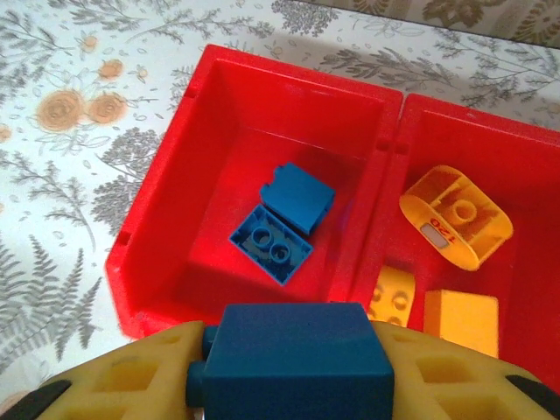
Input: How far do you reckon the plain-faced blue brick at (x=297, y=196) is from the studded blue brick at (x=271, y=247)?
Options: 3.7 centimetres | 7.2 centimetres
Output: 3.7 centimetres
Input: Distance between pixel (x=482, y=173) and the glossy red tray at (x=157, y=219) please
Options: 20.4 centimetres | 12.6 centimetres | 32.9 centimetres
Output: 20.4 centimetres
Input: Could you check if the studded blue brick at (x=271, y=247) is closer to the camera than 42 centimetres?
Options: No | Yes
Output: Yes
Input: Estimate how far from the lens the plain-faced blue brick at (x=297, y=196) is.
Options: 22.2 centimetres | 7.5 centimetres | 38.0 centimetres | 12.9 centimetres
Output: 22.2 centimetres
